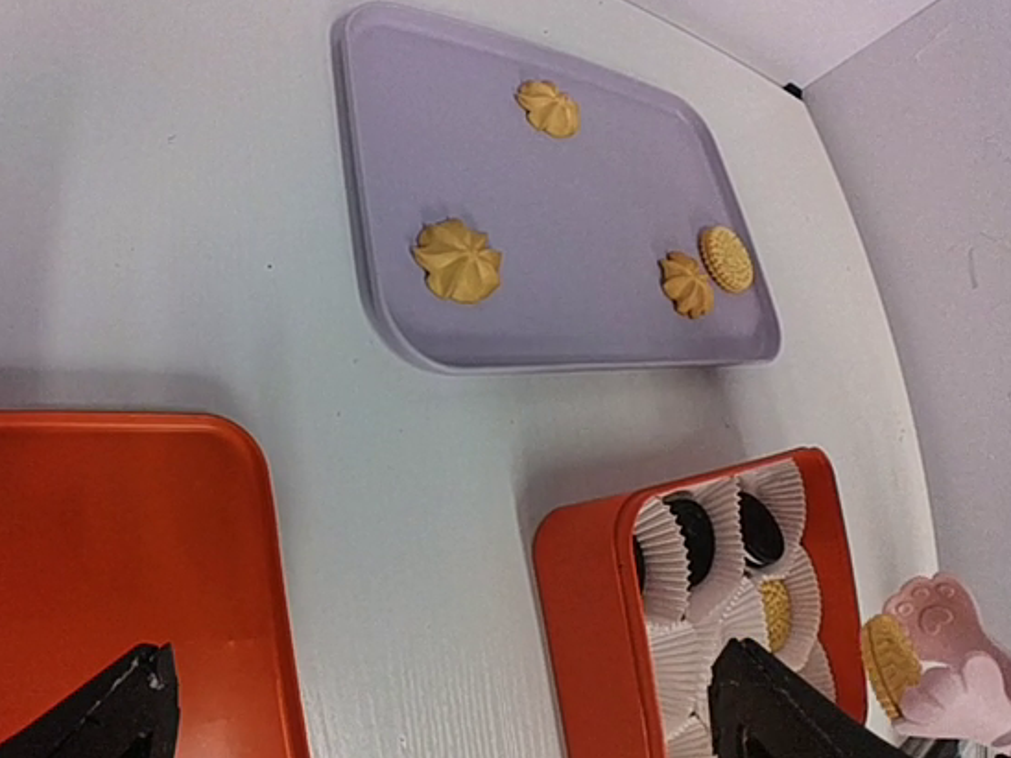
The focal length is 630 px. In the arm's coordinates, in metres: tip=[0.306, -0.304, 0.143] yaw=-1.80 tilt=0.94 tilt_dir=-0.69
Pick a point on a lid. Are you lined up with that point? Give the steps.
Lid: at (47, 543)
Spot straight below the gripper: (250, 635)
Offset right in the picture ≈ -0.073 m
Offset up in the picture ≈ 0.024 m
Picture right, in the arm's axes = (cos(yaw), sin(yaw)) = (cos(-1.80), sin(-1.80)) = (-0.227, -0.974)
Picture up, in the arm's axes = (-sin(yaw), cos(yaw)) = (0.974, -0.227)
Move = offset right × picture right + offset up × picture up = -0.073 × (-0.227, -0.974) + 0.024 × (0.974, -0.227) = (0.040, 0.066) m
New position = tip + move = (0.306, -0.304) + (0.040, 0.066) = (0.346, -0.238) m
Distance to move = √(0.040² + 0.066²) = 0.077 m
Lined up (within 0.02 m)? 0.077 ≥ 0.02, so no
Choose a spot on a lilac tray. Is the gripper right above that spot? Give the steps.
Lilac tray: at (583, 211)
Spot straight below the gripper: (250, 635)
Offset right in the picture ≈ 0.167 m
Offset up in the picture ≈ 0.226 m
Picture right, in the arm's axes = (cos(yaw), sin(yaw)) = (cos(-1.80), sin(-1.80)) = (-0.227, -0.974)
Picture up, in the arm's axes = (-sin(yaw), cos(yaw)) = (0.974, -0.227)
Move = offset right × picture right + offset up × picture up = 0.167 × (-0.227, -0.974) + 0.226 × (0.974, -0.227) = (0.182, -0.214) m
New position = tip + move = (0.306, -0.304) + (0.182, -0.214) = (0.488, -0.518) m
Distance to move = √(0.182² + (-0.214)²) = 0.281 m
Lined up (within 0.02 m)? 0.281 ≥ 0.02, so no
